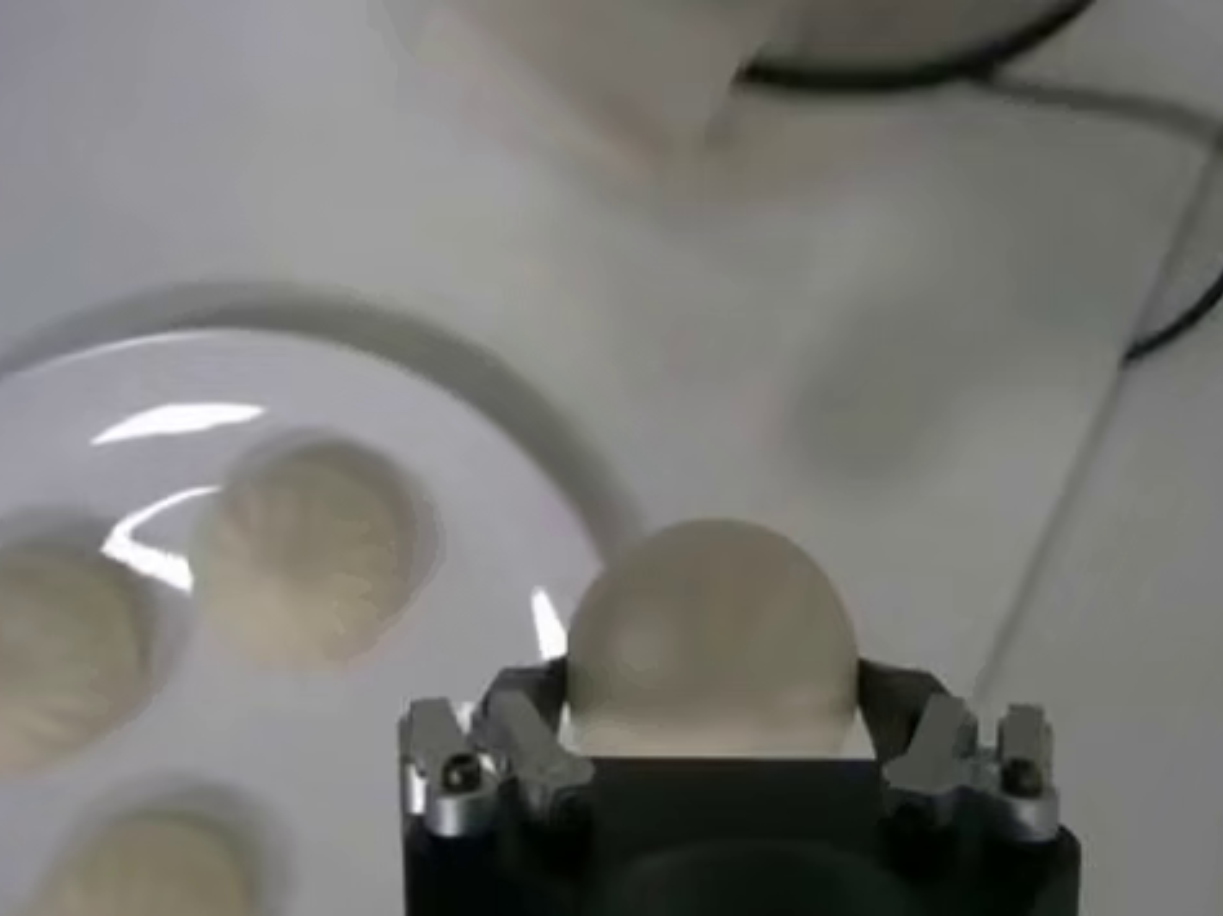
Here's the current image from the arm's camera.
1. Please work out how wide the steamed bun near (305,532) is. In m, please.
Something like 0.089 m.
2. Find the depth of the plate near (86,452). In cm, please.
The camera is 34.5 cm from the plate near (86,452).
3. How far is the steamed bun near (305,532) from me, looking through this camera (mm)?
The steamed bun near (305,532) sits about 373 mm away.
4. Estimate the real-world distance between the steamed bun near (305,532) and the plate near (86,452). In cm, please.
Around 9.1 cm.
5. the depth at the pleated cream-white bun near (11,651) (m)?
I'd estimate 0.345 m.
